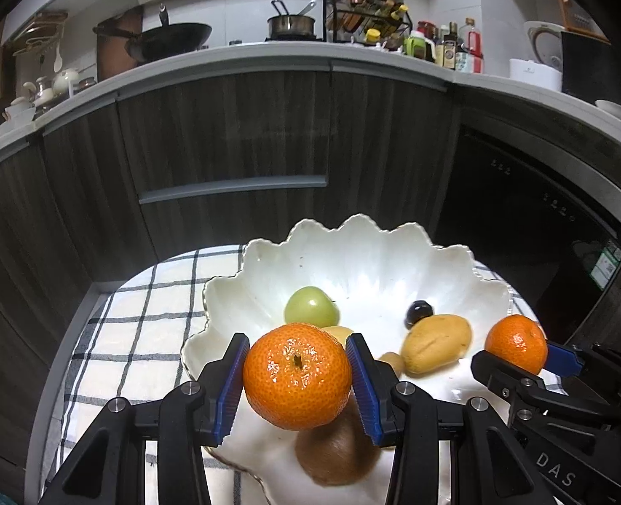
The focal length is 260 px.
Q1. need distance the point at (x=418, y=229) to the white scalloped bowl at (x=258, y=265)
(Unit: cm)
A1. Roughly 17.6 cm.

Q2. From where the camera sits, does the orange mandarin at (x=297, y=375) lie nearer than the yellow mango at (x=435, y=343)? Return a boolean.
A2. True

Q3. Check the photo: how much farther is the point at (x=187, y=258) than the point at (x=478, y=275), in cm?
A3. Roughly 10.8 cm.

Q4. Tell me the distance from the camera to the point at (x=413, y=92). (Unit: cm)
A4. Roughly 59.6 cm.

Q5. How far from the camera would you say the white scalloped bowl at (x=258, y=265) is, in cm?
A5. Roughly 24.2 cm.

